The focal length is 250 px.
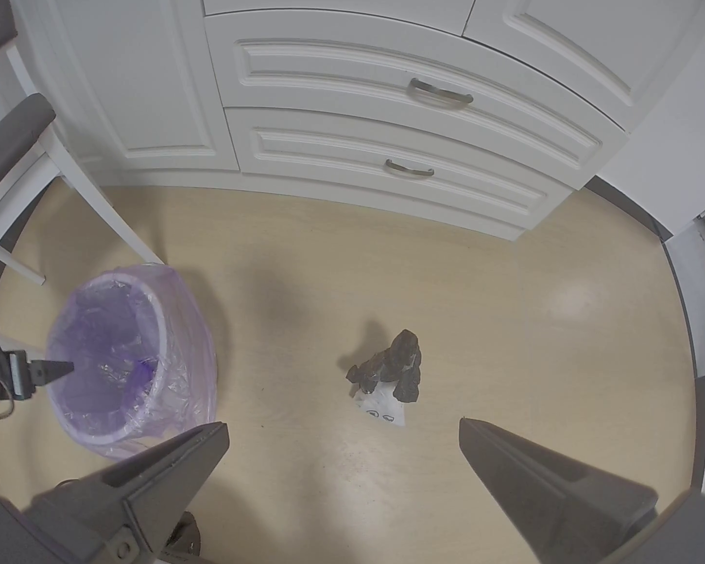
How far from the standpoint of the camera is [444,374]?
513 millimetres

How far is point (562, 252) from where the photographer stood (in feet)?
2.434

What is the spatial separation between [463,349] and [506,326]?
0.151 meters

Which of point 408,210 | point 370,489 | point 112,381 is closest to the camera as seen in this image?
point 112,381

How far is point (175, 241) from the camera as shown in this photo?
562 mm

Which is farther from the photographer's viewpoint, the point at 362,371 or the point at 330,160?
the point at 330,160

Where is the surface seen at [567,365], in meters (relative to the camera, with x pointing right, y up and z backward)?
(0.610, -0.222, -0.562)

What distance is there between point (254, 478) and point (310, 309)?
0.362 metres

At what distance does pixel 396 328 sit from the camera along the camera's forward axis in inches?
21.42

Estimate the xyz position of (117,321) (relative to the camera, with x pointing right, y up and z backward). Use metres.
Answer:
(-0.379, -0.058, -0.306)

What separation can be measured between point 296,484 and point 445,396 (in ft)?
1.161

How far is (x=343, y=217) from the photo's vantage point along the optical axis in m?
0.653

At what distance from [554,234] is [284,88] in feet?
3.101

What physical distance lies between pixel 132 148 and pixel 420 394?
0.930 m

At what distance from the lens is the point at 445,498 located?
1.309 ft

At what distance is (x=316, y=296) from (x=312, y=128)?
1.157 ft

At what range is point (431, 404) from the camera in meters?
0.482

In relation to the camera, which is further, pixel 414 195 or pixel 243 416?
pixel 414 195

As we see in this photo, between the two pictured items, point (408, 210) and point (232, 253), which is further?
point (408, 210)

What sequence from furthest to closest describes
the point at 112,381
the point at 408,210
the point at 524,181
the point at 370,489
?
1. the point at 408,210
2. the point at 524,181
3. the point at 370,489
4. the point at 112,381

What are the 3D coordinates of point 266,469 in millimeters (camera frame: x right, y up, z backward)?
(-159, -353, -386)

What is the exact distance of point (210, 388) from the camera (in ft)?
0.975

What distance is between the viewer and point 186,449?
0.057 m
